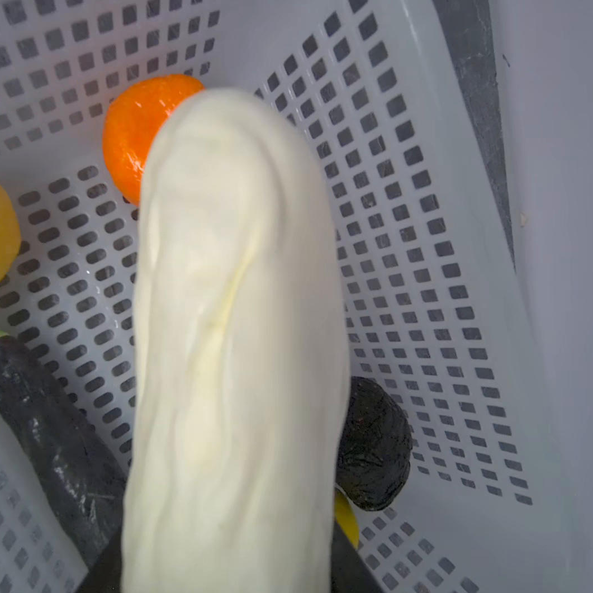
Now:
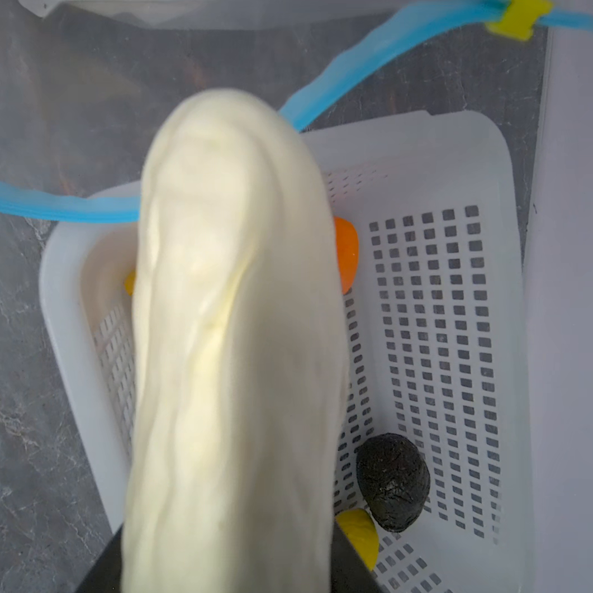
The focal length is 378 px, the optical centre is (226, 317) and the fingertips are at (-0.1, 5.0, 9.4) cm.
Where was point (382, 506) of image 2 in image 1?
[346, 478]
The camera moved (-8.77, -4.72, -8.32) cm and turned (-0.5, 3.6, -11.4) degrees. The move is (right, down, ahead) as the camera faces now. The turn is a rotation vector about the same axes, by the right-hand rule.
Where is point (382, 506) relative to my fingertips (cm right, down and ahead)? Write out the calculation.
Match in image 1: (346, 478)
Lens distortion: small
Corrected for the turn = (346, 478) rotated by (0.5, -3.6, 11.4) degrees = (287, 490)
Parallax in x = 287 - 382 = -95 px
Pixels from centre = 287 - 226 = 61 px
Depth = (focal length × move right - pixels from centre × move ahead) / parallax = (378 × (-8.77) - 61 × (-8.32)) / (-95) = (-3315.06 - (-507.52)) / (-95) = -2807.54 / (-95) = 29.6 cm
Right of the camera ≈ 12.2 cm
Down from the camera ≈ 13.8 cm
Offset = (right, down, depth) - fingertips = (12.2, 13.8, 29.6) - (-0.1, 5.0, 9.4) = (12.3, 8.8, 20.2) cm
Between the fingers? no
